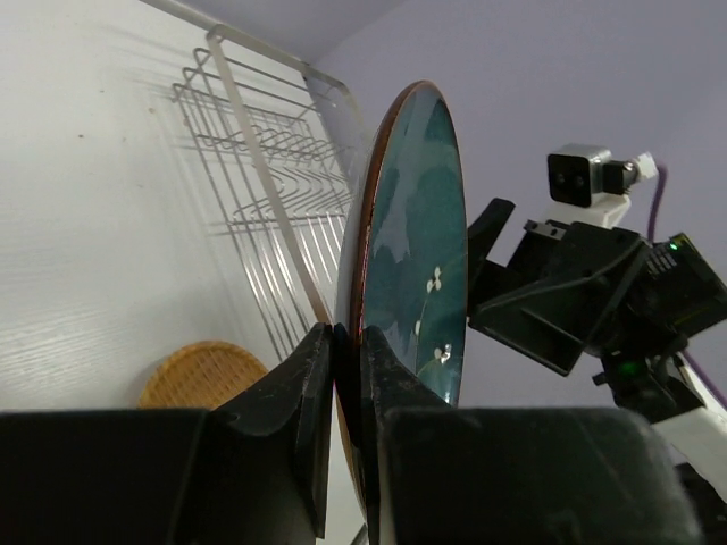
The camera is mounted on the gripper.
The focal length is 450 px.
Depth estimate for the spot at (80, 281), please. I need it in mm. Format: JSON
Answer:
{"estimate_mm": 353}
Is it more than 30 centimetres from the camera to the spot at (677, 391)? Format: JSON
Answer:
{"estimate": true}
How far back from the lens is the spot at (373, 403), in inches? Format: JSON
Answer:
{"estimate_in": 3.1}
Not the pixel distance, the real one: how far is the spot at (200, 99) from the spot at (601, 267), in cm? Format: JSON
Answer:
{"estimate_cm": 50.5}
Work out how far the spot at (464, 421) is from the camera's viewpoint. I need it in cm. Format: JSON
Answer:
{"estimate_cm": 3.3}
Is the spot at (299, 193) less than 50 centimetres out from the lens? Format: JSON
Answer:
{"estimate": false}
